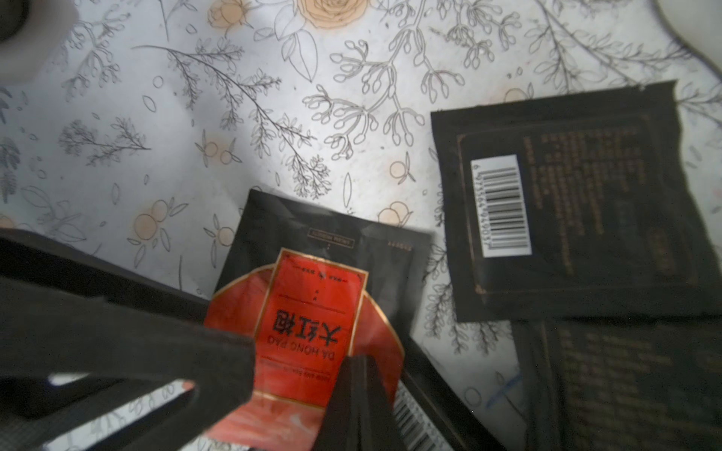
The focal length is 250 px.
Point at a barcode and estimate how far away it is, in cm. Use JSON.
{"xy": [495, 173], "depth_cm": 9.7}
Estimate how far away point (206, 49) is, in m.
0.13
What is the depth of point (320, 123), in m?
0.12
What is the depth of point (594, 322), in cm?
8.4
